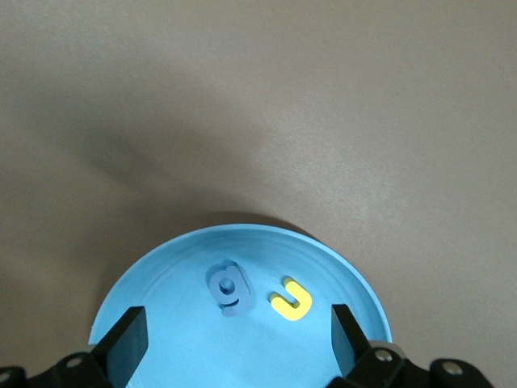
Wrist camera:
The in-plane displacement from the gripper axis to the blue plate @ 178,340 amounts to 4.5 cm to the left and 4.7 cm down.
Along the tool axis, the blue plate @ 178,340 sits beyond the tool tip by 4.7 cm.
